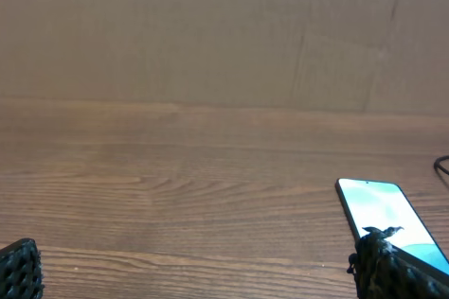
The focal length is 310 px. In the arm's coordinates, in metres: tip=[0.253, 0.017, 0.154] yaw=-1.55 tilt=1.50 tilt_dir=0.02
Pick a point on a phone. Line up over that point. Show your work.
Phone: pixel (376, 205)
Where the gripper would land: below the picture
Gap right in the picture ≈ 0.223 m
Gap up in the picture ≈ 0.206 m
Picture right, in the arm's axes = (cos(yaw), sin(yaw)) = (cos(-1.55), sin(-1.55)) = (0.021, -1.000)
Picture up, in the arm's axes = (-sin(yaw), cos(yaw)) = (1.000, 0.021)
Move = gap right * picture right + gap up * picture up = 0.223 * (0.021, -1.000) + 0.206 * (1.000, 0.021) = (0.211, -0.219) m
Goal = tip + move = (0.253, 0.017) + (0.211, -0.219) = (0.464, -0.202) m
Length of the move = sqrt(0.211^2 + (-0.219)^2) = 0.304 m
Lined up before moving (within 0.02 m)? 0.304 >= 0.02, so no
